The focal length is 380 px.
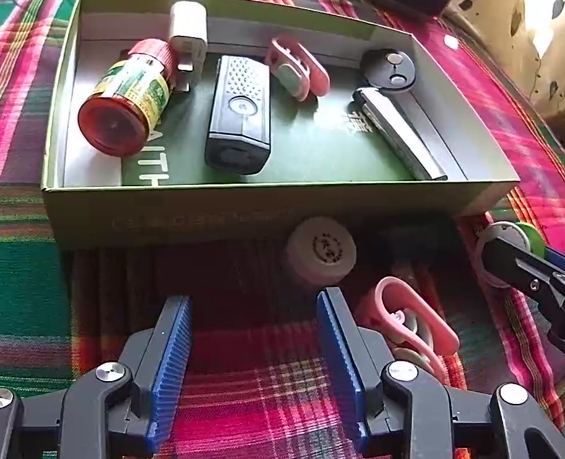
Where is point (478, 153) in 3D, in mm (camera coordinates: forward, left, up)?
(224, -130, 47)

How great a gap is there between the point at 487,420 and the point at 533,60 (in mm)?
677

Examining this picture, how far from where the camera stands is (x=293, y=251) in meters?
0.141

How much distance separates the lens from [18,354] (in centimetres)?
10.0

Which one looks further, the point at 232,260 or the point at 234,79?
the point at 234,79

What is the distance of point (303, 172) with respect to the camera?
0.185 m

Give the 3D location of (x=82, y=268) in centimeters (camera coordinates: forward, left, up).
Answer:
(12.5, 7.2, -1.5)

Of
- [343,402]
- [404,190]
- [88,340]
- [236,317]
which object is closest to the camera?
[343,402]

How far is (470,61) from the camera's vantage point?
0.398 meters

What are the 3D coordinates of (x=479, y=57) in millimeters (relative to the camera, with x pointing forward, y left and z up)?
(428, -272, 224)

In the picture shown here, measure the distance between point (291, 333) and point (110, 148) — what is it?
0.348ft

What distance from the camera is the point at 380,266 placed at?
6.79 inches

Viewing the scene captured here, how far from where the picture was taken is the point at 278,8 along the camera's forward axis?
21.4 cm

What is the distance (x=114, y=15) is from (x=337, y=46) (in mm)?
153

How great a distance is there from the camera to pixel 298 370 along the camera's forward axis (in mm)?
134

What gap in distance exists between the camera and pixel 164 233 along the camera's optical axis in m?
0.134

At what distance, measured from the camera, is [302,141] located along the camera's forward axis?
197 millimetres

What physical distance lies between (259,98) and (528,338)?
199mm

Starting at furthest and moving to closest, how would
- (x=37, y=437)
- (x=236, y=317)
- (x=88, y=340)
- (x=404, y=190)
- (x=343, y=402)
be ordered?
(x=404, y=190) → (x=236, y=317) → (x=88, y=340) → (x=343, y=402) → (x=37, y=437)

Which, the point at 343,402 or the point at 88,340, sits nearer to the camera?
the point at 343,402

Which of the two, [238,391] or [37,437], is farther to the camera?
[238,391]

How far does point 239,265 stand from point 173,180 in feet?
0.151

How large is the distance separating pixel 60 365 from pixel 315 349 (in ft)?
0.303
